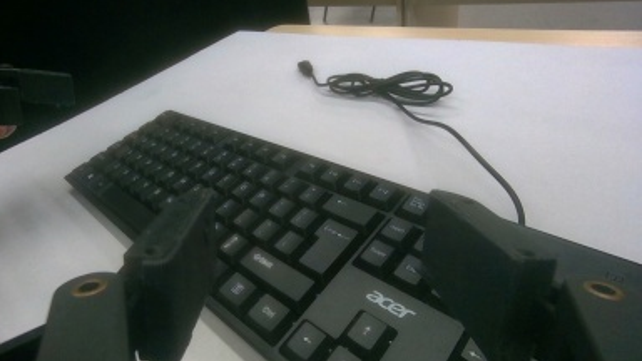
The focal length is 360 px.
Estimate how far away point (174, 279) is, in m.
0.073
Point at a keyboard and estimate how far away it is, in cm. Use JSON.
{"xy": [323, 294], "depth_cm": 17.9}
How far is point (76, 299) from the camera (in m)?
0.065
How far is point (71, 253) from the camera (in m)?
0.278
